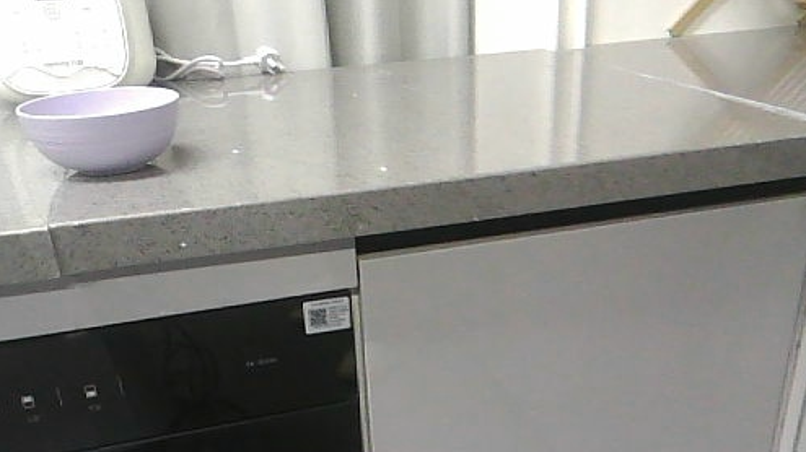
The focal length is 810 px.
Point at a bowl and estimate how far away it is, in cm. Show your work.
Position in the image: (105, 132)
Edge pixels: (31, 141), (175, 123)
Size in the image = sqrt((175 - 31)**2 + (141 - 123)**2) = 145 px
Real size ~ 11.6 cm
Distance = focal length * real size / size in the image = 810 * 11.6 / 145 = 64.8 cm
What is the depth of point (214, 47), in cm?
117.1
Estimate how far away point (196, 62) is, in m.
1.146
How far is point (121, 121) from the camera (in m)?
0.659
